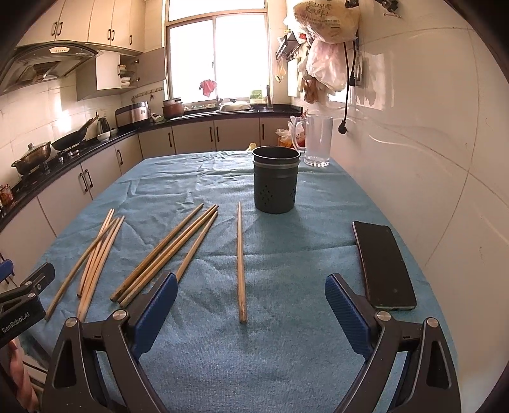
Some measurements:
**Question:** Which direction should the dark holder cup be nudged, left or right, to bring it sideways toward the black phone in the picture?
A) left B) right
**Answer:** B)

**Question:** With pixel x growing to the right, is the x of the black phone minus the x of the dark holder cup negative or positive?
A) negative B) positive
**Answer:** B)

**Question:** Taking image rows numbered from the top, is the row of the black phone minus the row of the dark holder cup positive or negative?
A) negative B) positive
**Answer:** B)

